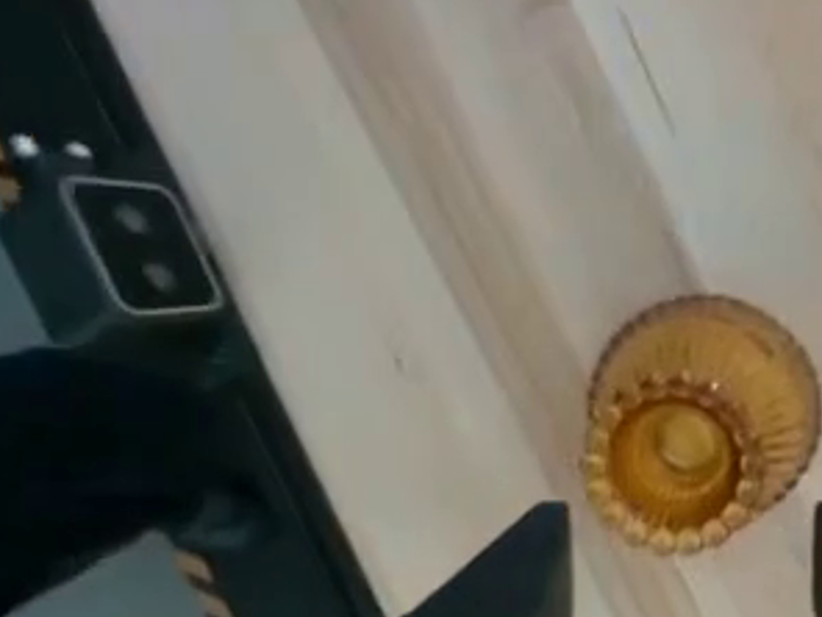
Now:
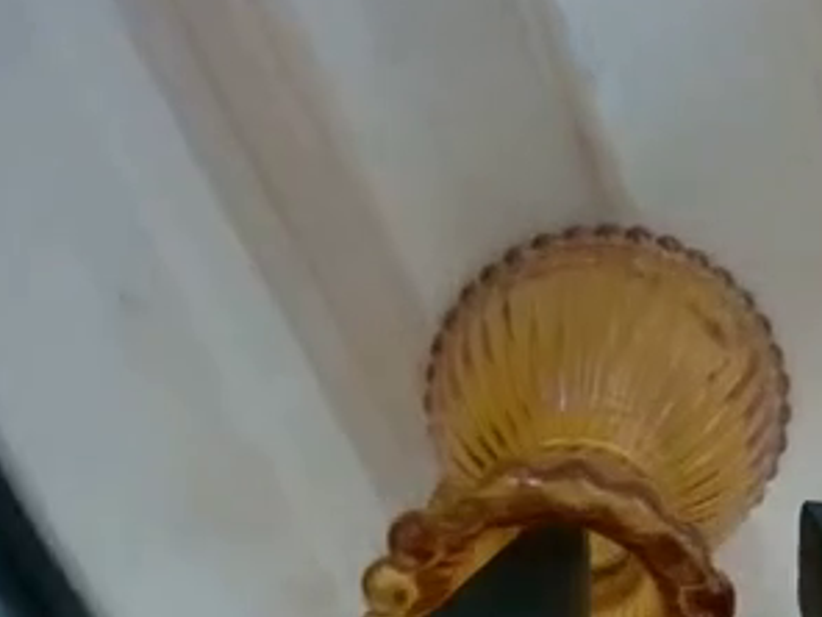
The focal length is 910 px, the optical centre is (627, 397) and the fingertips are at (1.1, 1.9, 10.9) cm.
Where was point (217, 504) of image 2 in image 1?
[446, 492]
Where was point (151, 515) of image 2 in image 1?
[402, 503]
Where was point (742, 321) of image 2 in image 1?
[786, 347]
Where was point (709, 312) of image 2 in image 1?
[757, 336]
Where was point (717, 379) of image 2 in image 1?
[775, 383]
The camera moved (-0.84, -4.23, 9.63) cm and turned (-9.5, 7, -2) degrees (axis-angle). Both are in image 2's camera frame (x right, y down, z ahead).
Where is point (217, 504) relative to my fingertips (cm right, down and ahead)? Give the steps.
Same point in image 1: (446, 492)
Lens distortion: small
Corrected for the turn = (446, 492) rotated by (9.5, -7, 2) degrees = (327, 333)
Shift in y = 333 - 504 = -171 px
Pixels from centre = 333 - 397 = -64 px
Depth = (focal length * move down - pixels from centre * move ahead) / shift = (910 * (-4.23) - (-64) * 9.63) / (-171) = (-3849.3 - (-616.32)) / (-171) = -3232.98 / (-171) = 18.9 cm
Right of the camera = (x - centre x) * depth / focal length = (217 - 627) * 18.9 / 910 = -8.5 cm
Down from the camera = (y - centre y) * depth / focal length = (504 - 397) * 18.9 / 910 = 2.2 cm
Offset = (right, down, depth) - fingertips = (-8.5, 2.2, 18.9) - (1.1, 1.9, 10.9) = (-9.6, 0.3, 8.0) cm
Would closing now pinch that exact spot? no
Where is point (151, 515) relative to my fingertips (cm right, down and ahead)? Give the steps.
Same point in image 1: (402, 503)
Lens distortion: small
Corrected for the turn = (402, 503) rotated by (9.5, -7, 2) degrees = (280, 342)
Shift in y = 342 - 515 = -173 px
Pixels from centre = 342 - 397 = -55 px
Depth = (focal length * move down - pixels from centre * move ahead) / shift = (910 * (-4.23) - (-55) * 9.63) / (-173) = (-3849.3 - (-529.65)) / (-173) = -3319.65 / (-173) = 19.2 cm
Right of the camera = (x - centre x) * depth / focal length = (151 - 627) * 19.2 / 910 = -10.0 cm
Down from the camera = (y - centre y) * depth / focal length = (515 - 397) * 19.2 / 910 = 2.5 cm
Offset = (right, down, depth) - fingertips = (-10.0, 2.5, 19.2) - (1.1, 1.9, 10.9) = (-11.1, 0.6, 8.3) cm
Would closing now pinch that exact spot? no
